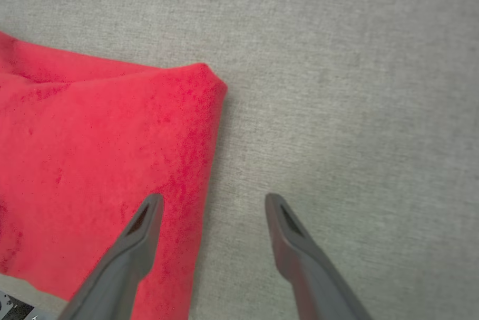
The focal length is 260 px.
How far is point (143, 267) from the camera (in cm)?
8.4
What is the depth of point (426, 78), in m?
0.14
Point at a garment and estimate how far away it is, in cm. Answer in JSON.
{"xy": [74, 156], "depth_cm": 15.4}
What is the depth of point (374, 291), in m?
0.14
